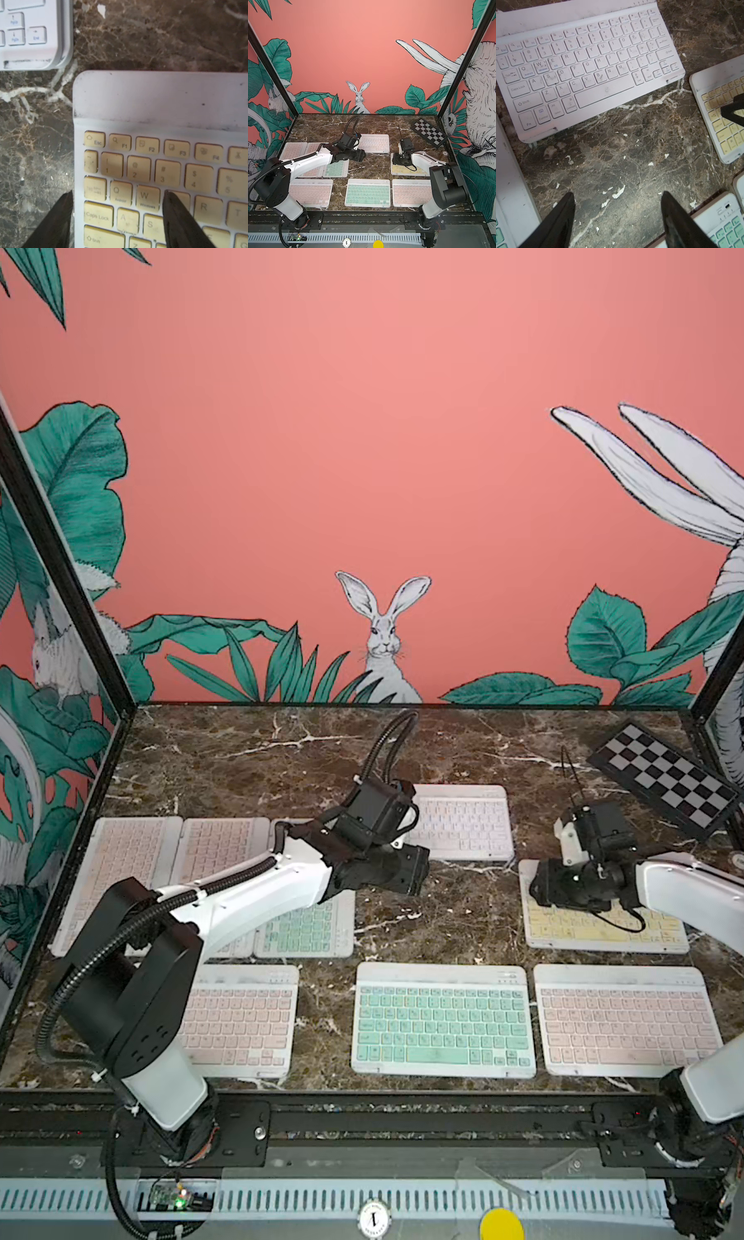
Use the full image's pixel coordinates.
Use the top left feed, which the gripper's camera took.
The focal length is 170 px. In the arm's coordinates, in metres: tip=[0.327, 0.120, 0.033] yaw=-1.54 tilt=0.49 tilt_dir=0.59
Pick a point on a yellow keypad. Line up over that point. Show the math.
Yellow keypad: at (246, 184)
Spot straight below the gripper: (123, 187)
Error right in the picture ≈ 0.065 m
Error up in the picture ≈ 0.011 m
Picture right, in the arm's axes = (cos(yaw), sin(yaw)) = (cos(-1.54), sin(-1.54)) = (0.031, -1.000)
Picture up, in the arm's axes = (-sin(yaw), cos(yaw)) = (1.000, 0.031)
Move = error right × picture right + error up × picture up = 0.065 × (0.031, -1.000) + 0.011 × (1.000, 0.031) = (0.013, -0.065) m
Goal = tip + move = (0.327, 0.120) + (0.013, -0.065) = (0.340, 0.055) m
Distance to move = √(0.013² + (-0.065)²) = 0.066 m
Already lined up (within 0.02 m)? 0.066 ≥ 0.02, so no
